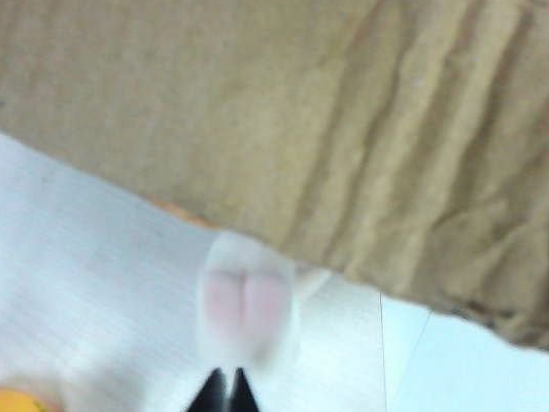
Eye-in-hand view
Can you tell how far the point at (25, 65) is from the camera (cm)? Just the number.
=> 7
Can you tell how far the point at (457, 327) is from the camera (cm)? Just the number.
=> 17
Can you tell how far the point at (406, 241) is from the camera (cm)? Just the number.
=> 6
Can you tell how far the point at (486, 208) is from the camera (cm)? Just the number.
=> 6
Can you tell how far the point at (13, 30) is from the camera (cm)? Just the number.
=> 7
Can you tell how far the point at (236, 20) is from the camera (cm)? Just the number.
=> 6
